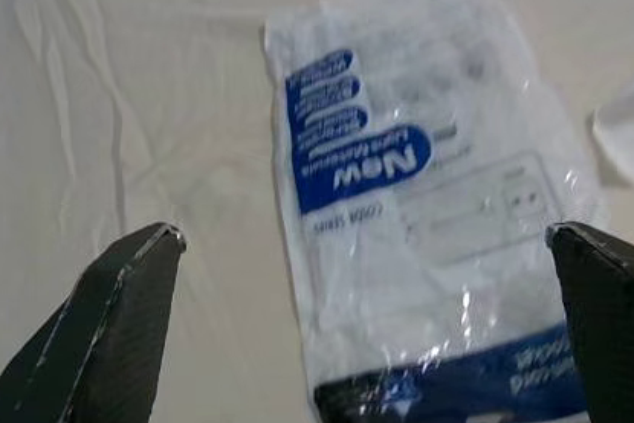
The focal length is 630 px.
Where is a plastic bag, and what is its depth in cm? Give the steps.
Pixel: (419, 213)
Opposite edges: (284, 234), (596, 185)
Size in the image = √((596 - 284)² + (234 - 185)²) = 316 px
True size ≈ 18.5 cm
Depth = focal length · true size / size in the image = 630 · 18.5 / 316 = 36.9 cm
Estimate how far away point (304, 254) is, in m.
0.383
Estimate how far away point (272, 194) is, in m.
0.417
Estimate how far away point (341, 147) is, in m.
0.407
